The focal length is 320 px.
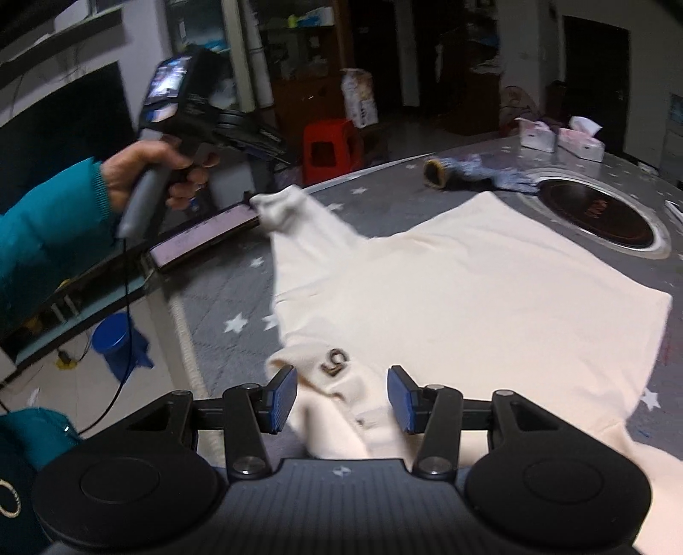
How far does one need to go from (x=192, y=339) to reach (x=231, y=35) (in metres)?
1.709

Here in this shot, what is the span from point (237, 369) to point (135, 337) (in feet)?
3.609

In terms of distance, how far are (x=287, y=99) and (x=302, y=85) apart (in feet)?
0.516

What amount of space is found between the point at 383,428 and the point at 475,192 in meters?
0.385

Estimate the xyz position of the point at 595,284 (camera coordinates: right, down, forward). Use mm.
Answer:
(250, -11, 238)

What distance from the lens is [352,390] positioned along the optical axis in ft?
0.552

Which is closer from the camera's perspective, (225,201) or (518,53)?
(225,201)

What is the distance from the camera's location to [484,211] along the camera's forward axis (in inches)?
13.65

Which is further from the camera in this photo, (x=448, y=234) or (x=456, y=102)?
(x=456, y=102)

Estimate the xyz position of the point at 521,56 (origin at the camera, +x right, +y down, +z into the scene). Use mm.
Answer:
(2227, -2965, 2601)

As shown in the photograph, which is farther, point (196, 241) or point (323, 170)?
point (323, 170)

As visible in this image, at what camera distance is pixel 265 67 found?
156.1 centimetres

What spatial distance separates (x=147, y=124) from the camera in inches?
7.80

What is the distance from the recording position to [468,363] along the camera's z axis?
7.86 inches

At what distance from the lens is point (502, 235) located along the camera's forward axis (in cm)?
31.1

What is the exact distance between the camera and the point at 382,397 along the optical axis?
17.0 centimetres

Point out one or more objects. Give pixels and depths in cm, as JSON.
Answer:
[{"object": "grey star-patterned table", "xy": [222, 299], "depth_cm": 29.0}, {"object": "round cooktop", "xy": [598, 214], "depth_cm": 36.6}, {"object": "knitted glove", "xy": [474, 175], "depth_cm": 40.3}, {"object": "cream shirt", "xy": [470, 290], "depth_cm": 25.4}, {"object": "blue bucket", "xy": [113, 342], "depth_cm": 91.6}]

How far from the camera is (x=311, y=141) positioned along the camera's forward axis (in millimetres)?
1876
